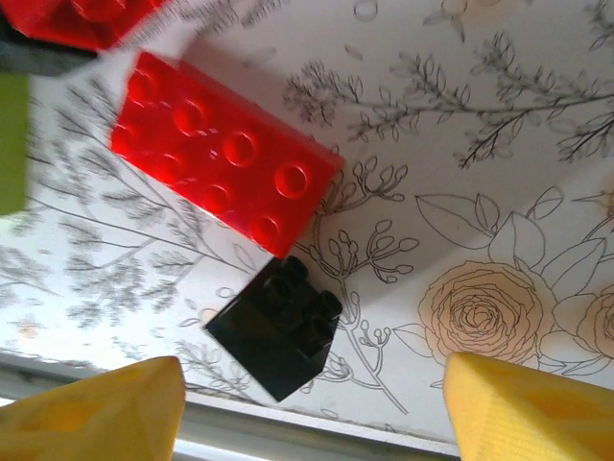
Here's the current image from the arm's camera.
sideways and up-down gripper shift to the green lego located at (10, 130): Left 0.108 meters; up 0.048 meters.
lateral and vertical fingertip move to the black lego located at (278, 327): Left 0.010 meters; up 0.002 meters.
the black lego located at (278, 327) distance to camera: 0.107 meters.
the green lego located at (10, 130) forward distance from tips along the gripper's pointing direction: 0.066 meters.
